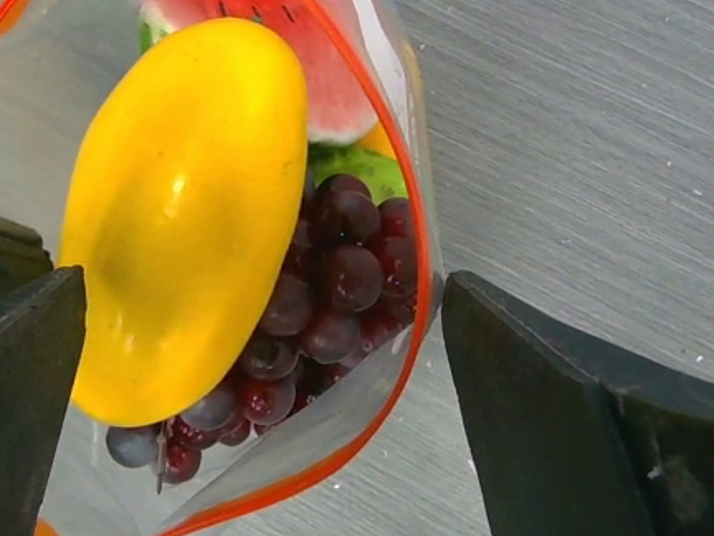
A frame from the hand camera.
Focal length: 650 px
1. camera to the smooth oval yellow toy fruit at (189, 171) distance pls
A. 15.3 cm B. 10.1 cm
A. 15.3 cm
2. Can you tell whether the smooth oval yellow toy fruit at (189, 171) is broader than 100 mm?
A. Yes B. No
B. No
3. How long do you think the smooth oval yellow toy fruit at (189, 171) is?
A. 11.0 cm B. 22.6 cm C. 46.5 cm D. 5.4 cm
A. 11.0 cm
